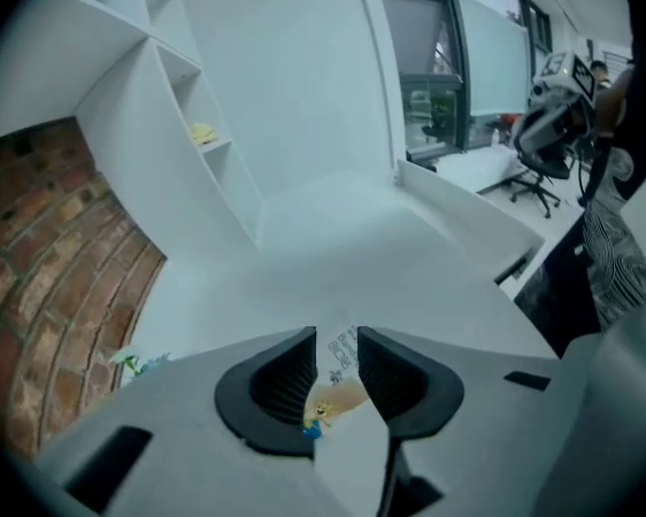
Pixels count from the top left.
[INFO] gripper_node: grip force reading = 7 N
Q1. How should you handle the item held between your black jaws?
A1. Keep a gentle but steady grip on it so that it neither gets crushed nor slips out.

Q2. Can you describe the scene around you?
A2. I'm looking over a white surface with white walls, and there are built-in shelves and a brick-patterned area on the left. My two black jaws are at the bottom, around a pale item with printing and a cartoon-like picture on it. On the right, there are windows, an office chair and a person in dark patterned clothing.

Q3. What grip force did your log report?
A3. The log reported a grip force of 7 N.

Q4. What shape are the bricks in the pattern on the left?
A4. They look roughly rectangular.

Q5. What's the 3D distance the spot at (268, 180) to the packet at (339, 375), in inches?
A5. 35.5 in.

